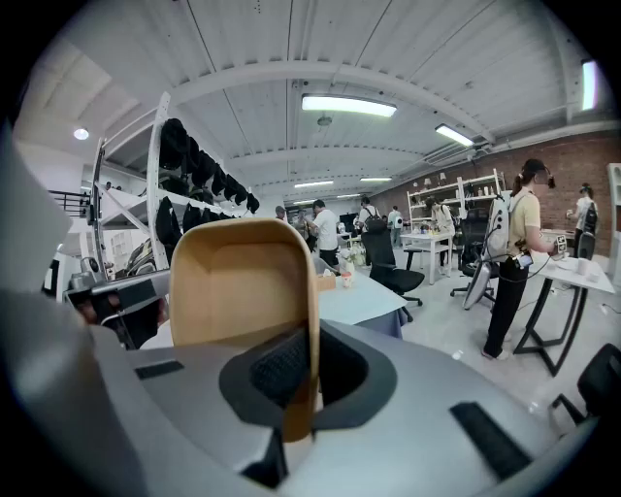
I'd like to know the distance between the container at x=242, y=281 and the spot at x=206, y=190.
1458 millimeters
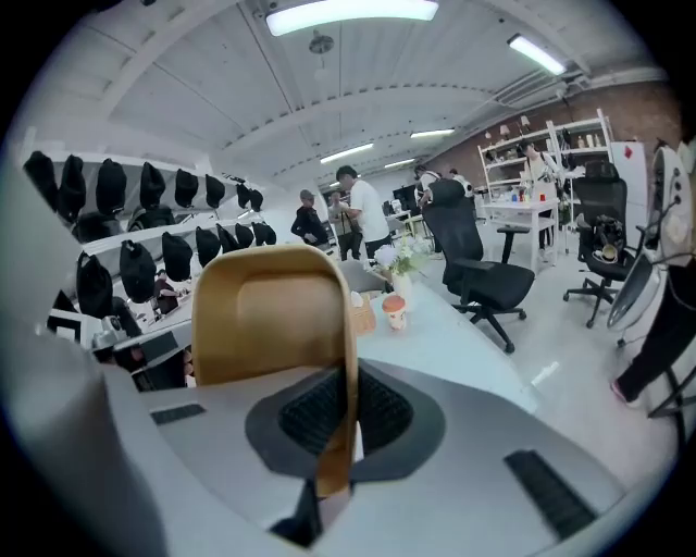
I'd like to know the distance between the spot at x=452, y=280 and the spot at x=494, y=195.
4160 millimeters
